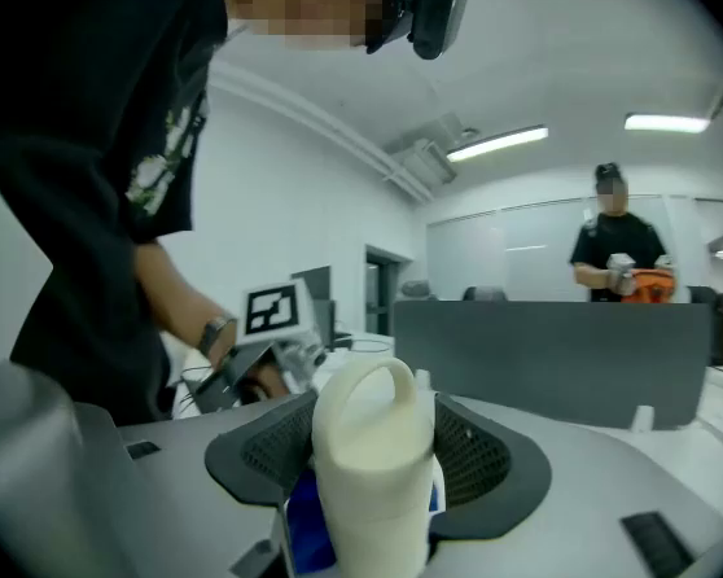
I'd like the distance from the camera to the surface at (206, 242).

That's 129.3 cm.

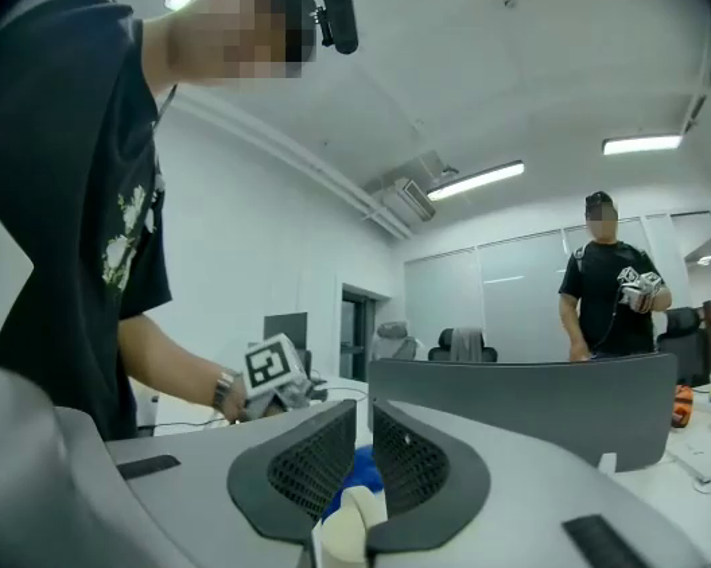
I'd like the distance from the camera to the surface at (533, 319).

That's 182.6 cm.

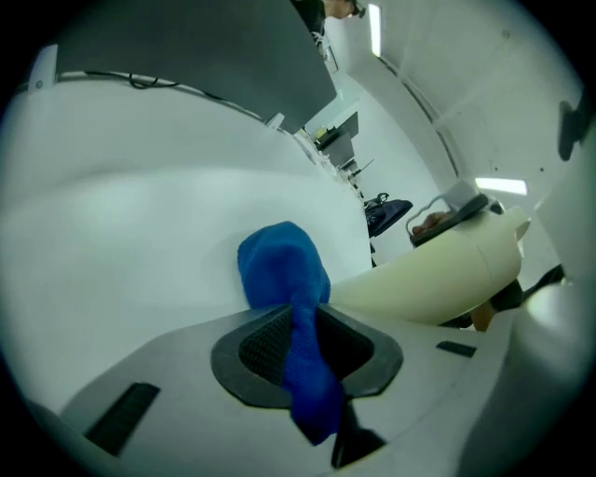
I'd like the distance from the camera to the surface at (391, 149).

That's 255.4 cm.

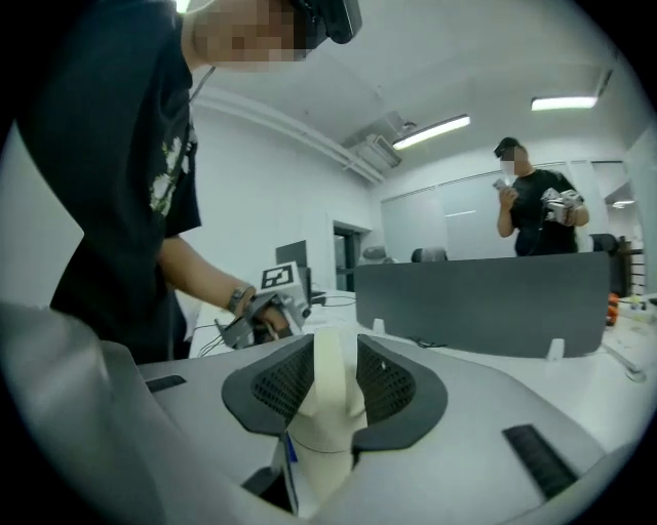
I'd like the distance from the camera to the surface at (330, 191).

That's 229.9 cm.

